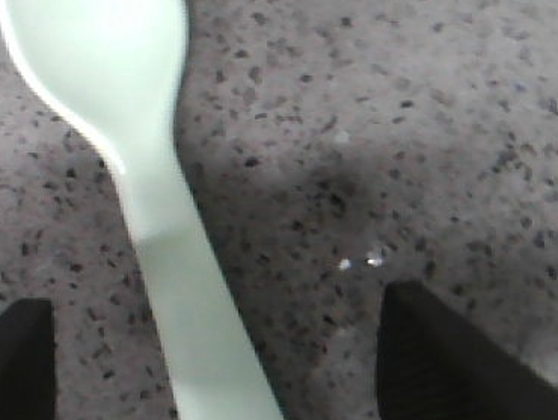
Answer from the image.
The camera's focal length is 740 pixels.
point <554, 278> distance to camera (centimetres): 16.2
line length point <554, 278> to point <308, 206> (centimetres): 5.3
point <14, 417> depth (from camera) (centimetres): 9.6
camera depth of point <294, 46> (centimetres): 15.2
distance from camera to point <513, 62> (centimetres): 15.7
